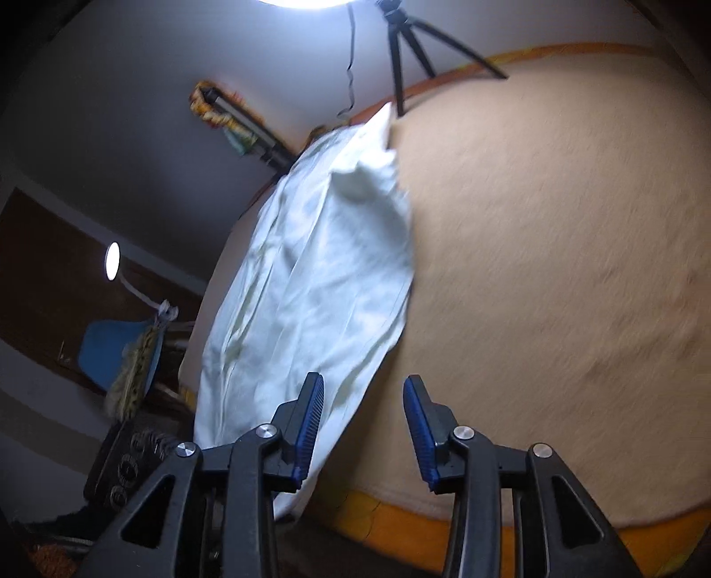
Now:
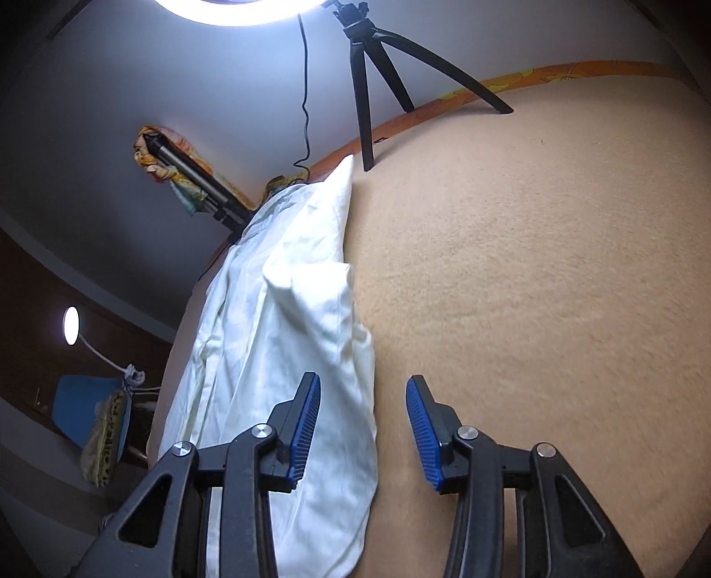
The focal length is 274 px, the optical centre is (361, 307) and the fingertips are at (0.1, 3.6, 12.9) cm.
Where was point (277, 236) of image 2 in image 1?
[327, 164]
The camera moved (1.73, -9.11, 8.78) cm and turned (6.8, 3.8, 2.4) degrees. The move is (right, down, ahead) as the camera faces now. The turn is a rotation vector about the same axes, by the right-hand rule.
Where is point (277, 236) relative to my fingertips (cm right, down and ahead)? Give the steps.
In image 1: (327, 164)
Lens distortion: too large to triangulate
Estimated depth ≈ 33.2 cm
Right of the camera ≈ -10.8 cm
Down from the camera ≈ -9.2 cm
From the fingertips = (right, down, depth) - fingertips = (-10.8, -9.2, 33.2) - (0.1, 3.6, 12.9) = (-10.9, -12.8, 20.3) cm
If I closed now, would that point be between the fingertips? no
